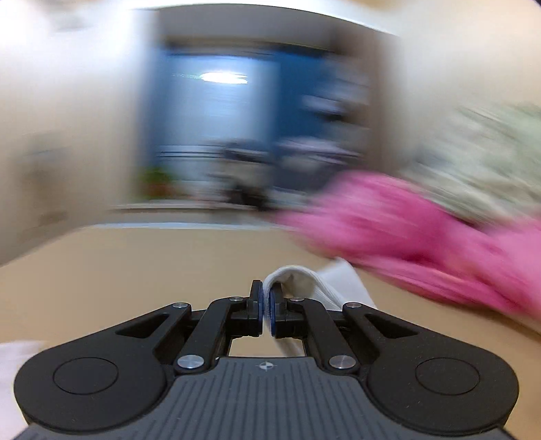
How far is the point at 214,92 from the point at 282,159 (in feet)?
3.573

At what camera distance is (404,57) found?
5.435ft

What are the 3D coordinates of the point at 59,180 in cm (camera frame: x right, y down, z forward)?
(-171.2, -33.2, 157.6)

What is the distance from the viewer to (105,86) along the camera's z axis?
1652 mm

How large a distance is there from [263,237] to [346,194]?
1.357ft

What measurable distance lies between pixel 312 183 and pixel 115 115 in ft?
5.736

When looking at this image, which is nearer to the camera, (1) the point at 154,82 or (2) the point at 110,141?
(2) the point at 110,141

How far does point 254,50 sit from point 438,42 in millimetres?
1879

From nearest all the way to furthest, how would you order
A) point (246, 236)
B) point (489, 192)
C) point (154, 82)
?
point (489, 192)
point (246, 236)
point (154, 82)

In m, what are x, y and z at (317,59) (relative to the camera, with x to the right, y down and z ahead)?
(0.508, -1.730, 2.390)

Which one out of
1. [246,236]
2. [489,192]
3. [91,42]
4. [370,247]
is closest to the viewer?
[489,192]

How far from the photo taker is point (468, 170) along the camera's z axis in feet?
2.279

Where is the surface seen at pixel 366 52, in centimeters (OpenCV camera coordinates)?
(84.0, -146.6, 181.7)

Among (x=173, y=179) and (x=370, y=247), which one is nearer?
(x=370, y=247)

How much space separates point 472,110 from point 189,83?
2.563 m

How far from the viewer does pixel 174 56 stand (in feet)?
7.593

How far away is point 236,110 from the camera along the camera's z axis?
8.306ft

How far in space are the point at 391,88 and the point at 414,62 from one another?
344mm

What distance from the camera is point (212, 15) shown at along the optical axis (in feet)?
6.152

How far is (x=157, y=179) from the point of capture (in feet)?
7.172

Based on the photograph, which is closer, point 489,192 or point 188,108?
point 489,192

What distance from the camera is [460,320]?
0.440 meters

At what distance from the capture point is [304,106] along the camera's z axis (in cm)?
247.4
